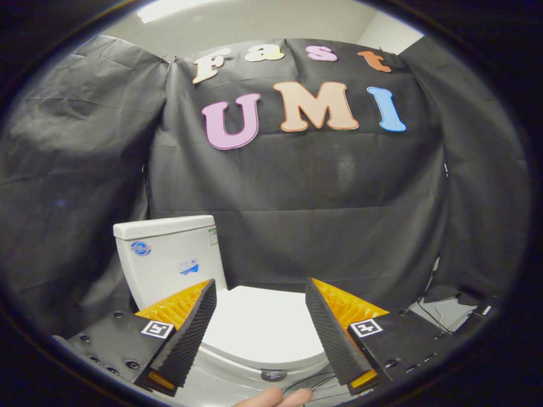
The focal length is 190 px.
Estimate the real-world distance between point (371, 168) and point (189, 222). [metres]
0.745
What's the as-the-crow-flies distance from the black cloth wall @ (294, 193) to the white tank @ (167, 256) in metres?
0.543
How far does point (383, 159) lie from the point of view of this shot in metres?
0.691
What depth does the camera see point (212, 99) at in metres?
0.746
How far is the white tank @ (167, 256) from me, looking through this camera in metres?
0.444
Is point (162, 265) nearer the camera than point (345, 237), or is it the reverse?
point (162, 265)
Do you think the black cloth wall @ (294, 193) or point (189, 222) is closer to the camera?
point (189, 222)
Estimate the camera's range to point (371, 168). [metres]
0.703
